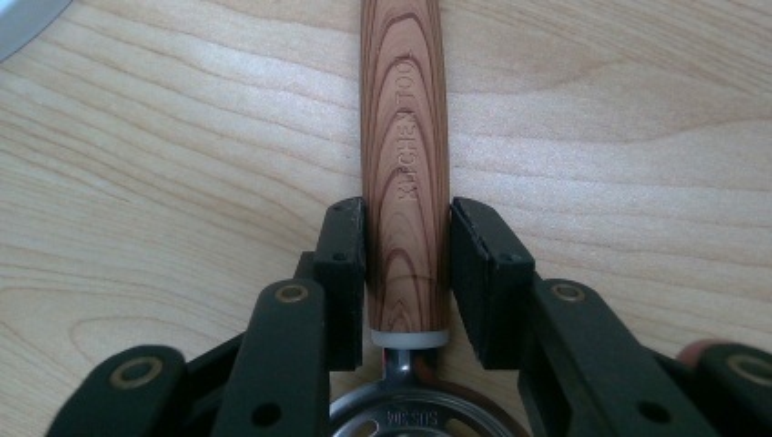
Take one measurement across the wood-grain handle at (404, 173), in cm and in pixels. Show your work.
Physical size: about 2.0 cm
Endpoints: (362, 175), (446, 172)
Size in the image = sqrt((446 - 362)^2 + (175 - 172)^2) = 84 px
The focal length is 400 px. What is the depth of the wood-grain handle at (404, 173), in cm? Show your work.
Distance from the camera = focal length * physical size / size in the image = 400 * 2.0 / 84 = 9.5 cm
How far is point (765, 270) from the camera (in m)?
0.111
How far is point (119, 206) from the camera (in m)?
0.124
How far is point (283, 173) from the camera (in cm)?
12.0
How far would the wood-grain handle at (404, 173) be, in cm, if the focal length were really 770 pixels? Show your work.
Distance from the camera = focal length * physical size / size in the image = 770 * 2.0 / 84 = 18.3 cm
